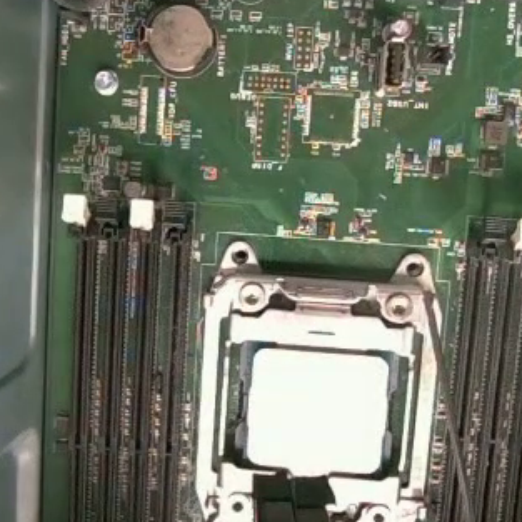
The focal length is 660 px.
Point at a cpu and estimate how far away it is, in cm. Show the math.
Location: (319, 409)
Endpoints: (245, 409), (386, 417)
Size in the image = √((386 - 245)² + (417 - 409)²) = 141 px
Real size ≈ 4.6 cm
Depth = focal length · real size / size in the image = 660 · 4.6 / 141 = 21.5 cm
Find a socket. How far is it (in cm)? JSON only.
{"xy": [316, 296], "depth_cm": 21.1}
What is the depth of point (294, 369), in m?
0.21
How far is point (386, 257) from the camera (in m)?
0.21
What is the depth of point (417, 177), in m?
0.21
